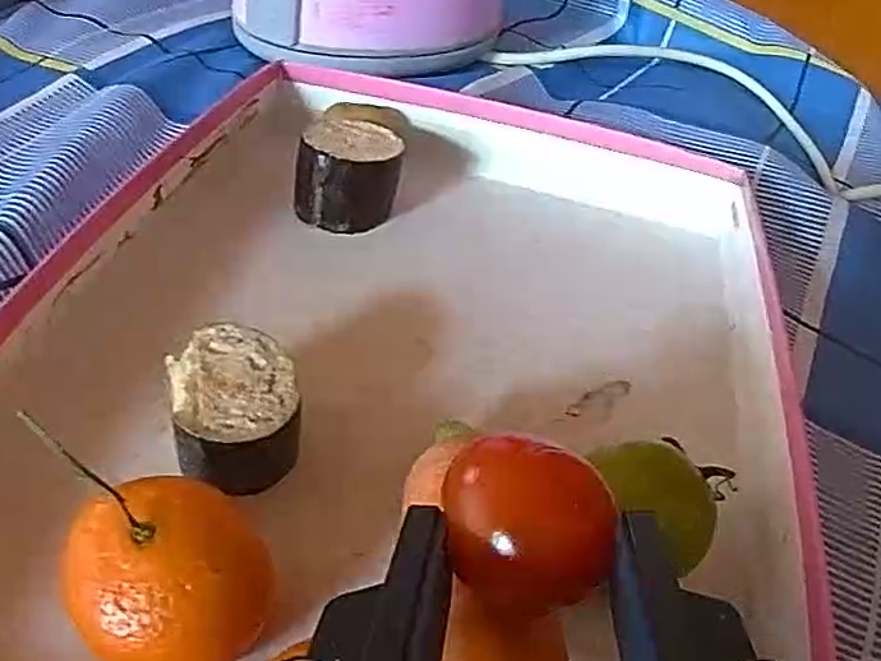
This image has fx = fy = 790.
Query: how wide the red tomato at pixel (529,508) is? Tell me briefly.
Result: I'd estimate 1.0 inches.
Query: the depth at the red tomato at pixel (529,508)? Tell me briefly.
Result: 4.4 inches, roughly.
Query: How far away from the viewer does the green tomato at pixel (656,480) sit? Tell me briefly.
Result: Roughly 6.2 inches from the viewpoint.
